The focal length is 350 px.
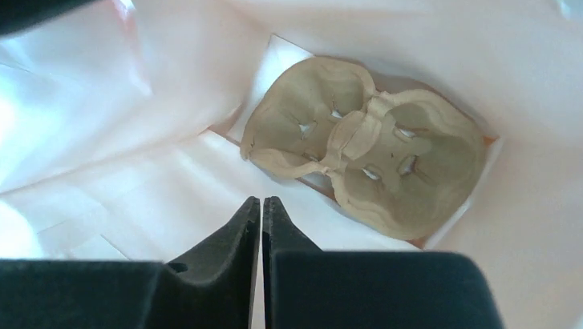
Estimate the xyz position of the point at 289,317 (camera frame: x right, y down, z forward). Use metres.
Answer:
(0.000, 0.013, 0.030)

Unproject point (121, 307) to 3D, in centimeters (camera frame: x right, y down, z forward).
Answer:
(-1.5, 1.3, 3.0)

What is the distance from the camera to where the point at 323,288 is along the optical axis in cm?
3.2

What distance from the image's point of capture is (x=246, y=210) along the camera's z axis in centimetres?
12.3

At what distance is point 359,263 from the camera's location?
0.034 meters

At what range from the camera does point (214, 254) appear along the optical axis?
8.3cm

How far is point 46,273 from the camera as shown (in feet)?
0.104

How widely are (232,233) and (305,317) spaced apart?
72 mm

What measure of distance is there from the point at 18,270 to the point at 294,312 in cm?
2.6

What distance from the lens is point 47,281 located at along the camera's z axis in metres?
0.031

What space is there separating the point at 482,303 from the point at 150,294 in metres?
0.030

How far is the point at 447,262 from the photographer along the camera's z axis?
0.034 m

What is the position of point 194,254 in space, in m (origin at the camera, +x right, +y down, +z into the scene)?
(-0.024, 0.022, 0.084)

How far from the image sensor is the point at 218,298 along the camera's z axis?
0.159 feet

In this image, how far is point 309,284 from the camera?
1.26 inches
